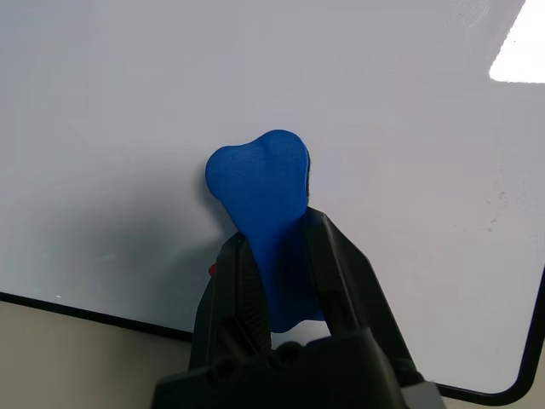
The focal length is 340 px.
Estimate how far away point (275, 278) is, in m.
0.129
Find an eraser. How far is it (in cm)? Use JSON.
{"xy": [260, 182], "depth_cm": 12.4}
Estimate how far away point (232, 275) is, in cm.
10.0
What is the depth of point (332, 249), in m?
0.095
